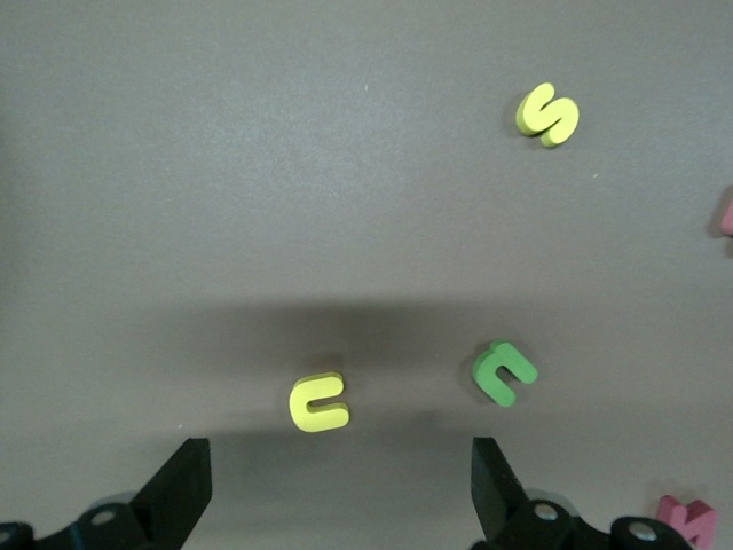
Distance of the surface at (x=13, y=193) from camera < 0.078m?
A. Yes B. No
B.
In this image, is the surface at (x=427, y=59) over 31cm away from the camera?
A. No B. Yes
A.
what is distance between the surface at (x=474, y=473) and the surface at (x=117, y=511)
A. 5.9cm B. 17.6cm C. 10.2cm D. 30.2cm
C.
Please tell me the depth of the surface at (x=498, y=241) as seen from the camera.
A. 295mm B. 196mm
B.
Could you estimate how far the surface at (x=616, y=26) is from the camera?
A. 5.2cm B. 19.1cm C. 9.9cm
B.
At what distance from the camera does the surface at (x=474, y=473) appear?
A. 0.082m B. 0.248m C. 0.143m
C.
